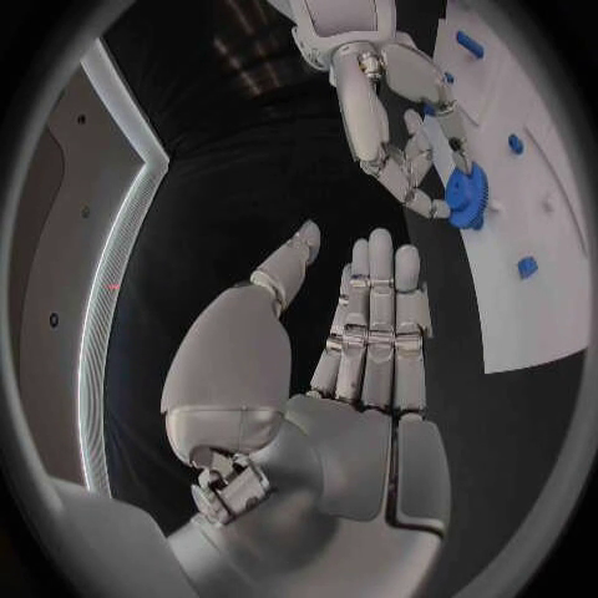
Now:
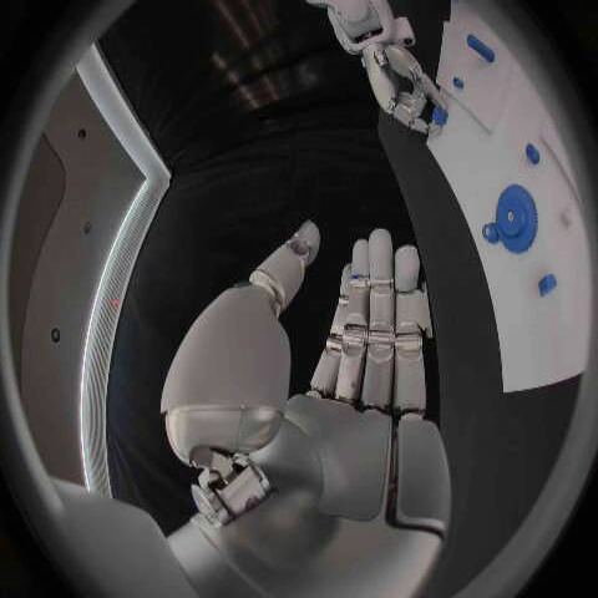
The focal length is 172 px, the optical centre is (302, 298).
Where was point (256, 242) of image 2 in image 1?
[255, 227]
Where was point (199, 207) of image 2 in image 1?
[199, 192]
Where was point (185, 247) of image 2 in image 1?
[184, 231]
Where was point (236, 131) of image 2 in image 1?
[236, 117]
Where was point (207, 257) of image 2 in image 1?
[206, 241]
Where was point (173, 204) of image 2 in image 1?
[172, 189]
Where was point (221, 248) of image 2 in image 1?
[220, 232]
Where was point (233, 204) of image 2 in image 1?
[233, 190]
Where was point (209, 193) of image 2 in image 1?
[209, 178]
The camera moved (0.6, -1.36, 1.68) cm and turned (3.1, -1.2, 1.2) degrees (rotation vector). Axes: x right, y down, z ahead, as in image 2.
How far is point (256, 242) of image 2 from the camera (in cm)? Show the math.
Same point in image 1: (255, 227)
Lens distortion: too large to triangulate
Depth: about 79.0 cm
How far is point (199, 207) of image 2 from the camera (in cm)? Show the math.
Same point in image 1: (199, 192)
Lens distortion: too large to triangulate
Depth: about 94.3 cm
